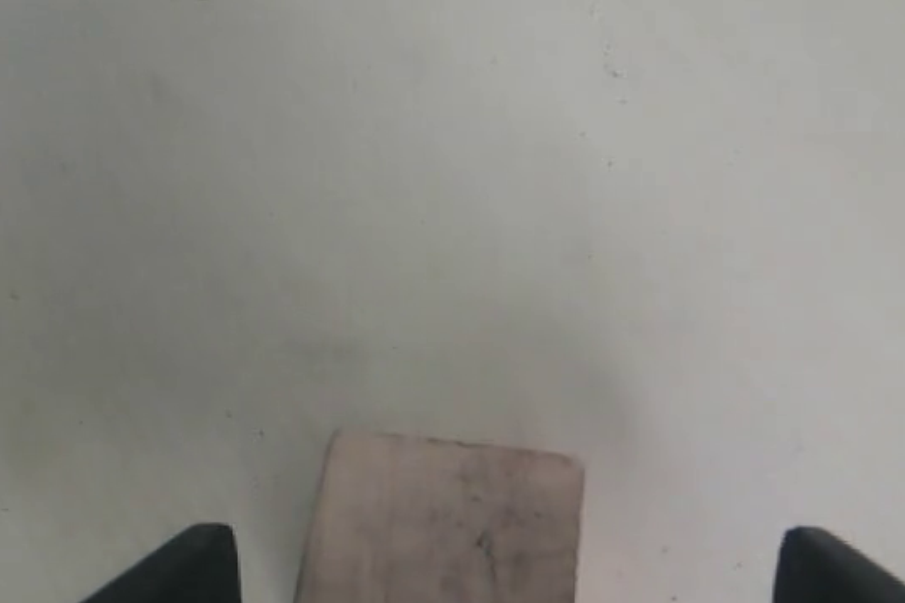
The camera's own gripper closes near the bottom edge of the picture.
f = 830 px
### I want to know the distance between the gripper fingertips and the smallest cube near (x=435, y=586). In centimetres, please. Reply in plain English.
The gap between the jaw tips and the smallest cube near (x=435, y=586) is about 1.0 centimetres.

